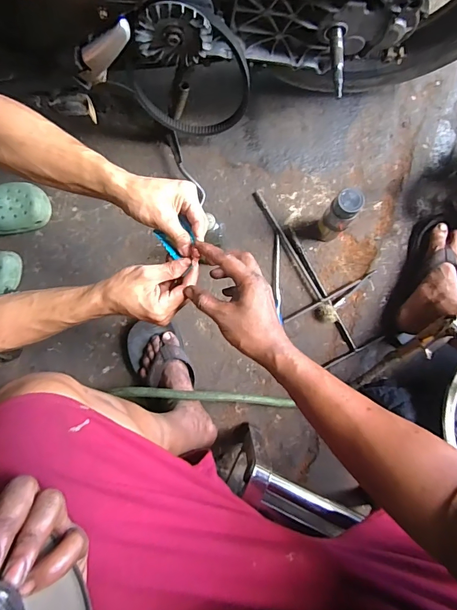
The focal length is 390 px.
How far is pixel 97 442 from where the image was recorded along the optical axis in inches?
13.14

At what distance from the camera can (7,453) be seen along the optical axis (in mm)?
302

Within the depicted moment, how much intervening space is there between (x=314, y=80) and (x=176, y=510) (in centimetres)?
83.5

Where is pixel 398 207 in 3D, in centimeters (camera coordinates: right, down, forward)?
(37.8, -22.0, 85.3)

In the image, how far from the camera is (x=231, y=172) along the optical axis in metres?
0.862

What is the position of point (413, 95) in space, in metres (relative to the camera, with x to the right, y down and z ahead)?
(0.430, -0.490, 0.875)

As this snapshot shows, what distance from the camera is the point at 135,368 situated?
2.626ft

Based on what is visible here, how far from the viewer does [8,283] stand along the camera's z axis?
80.5 cm

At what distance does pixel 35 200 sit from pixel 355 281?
70.3 centimetres

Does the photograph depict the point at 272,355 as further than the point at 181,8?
No

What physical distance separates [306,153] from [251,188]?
0.492 feet

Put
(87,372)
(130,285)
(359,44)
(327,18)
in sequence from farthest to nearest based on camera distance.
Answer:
(87,372)
(359,44)
(327,18)
(130,285)

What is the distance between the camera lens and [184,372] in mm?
766

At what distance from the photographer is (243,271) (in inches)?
17.21

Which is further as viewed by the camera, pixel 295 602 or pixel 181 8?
pixel 181 8

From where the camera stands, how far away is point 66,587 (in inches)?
10.66

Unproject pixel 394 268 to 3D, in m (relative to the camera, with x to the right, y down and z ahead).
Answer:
(0.355, -0.082, 0.830)

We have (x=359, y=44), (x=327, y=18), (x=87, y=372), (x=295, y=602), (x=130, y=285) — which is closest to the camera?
(x=295, y=602)

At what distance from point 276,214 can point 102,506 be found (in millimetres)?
676

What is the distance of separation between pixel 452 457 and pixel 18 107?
593 millimetres

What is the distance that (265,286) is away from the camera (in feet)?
1.424

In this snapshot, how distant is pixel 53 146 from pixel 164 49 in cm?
25.6

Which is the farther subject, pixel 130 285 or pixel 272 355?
pixel 130 285
